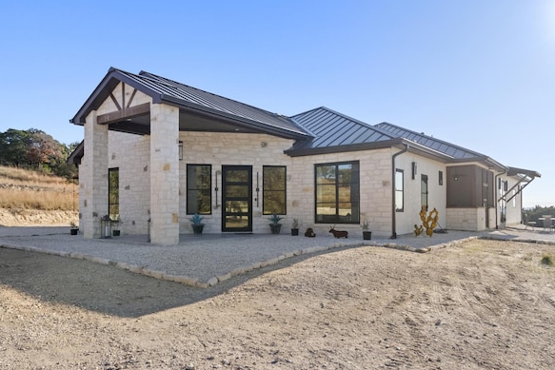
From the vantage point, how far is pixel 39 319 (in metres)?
3.91

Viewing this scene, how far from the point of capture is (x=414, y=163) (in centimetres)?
1212

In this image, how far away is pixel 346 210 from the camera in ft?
37.2

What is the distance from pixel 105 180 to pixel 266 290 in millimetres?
8099

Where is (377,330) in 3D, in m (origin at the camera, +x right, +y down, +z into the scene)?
(1.05, 1.53, 3.60)

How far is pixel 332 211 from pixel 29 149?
31.7 meters

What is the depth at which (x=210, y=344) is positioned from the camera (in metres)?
3.21

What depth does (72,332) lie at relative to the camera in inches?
139

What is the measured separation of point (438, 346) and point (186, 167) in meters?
10.3

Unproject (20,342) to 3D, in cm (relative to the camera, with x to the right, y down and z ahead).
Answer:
(-237, 146, 326)

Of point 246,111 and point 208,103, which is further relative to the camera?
point 246,111

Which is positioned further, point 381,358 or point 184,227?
point 184,227

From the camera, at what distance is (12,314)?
405cm

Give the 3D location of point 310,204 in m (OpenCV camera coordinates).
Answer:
(1.16, 0.69, 12.00)

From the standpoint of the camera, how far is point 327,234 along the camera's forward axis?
11.5 meters

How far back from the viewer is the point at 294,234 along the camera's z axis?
456 inches

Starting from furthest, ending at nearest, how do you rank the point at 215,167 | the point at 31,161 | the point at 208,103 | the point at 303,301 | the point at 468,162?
the point at 31,161 > the point at 468,162 > the point at 215,167 > the point at 208,103 > the point at 303,301

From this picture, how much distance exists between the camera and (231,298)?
4621mm

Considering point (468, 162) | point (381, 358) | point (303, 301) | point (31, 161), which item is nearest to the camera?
point (381, 358)

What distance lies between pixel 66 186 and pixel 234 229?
20068 millimetres

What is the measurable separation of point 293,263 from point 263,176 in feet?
21.0

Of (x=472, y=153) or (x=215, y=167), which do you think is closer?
(x=215, y=167)

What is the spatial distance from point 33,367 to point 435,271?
583cm
